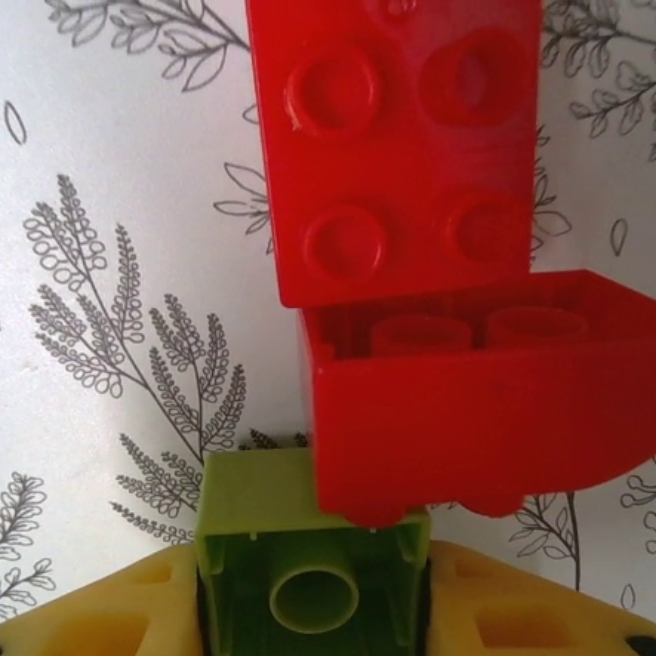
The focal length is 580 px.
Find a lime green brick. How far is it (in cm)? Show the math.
Position in the image: (310, 593)
Endpoints: (200, 573), (425, 563)
Size in pixels = √((425 − 200)² + (573 − 563)²) = 225 px
Real size ≈ 3.2 cm
Depth = focal length × real size / size in pixels = 580 × 3.2 / 225 = 8.2 cm
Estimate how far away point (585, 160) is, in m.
0.086
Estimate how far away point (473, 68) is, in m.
0.063
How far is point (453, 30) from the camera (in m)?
0.061
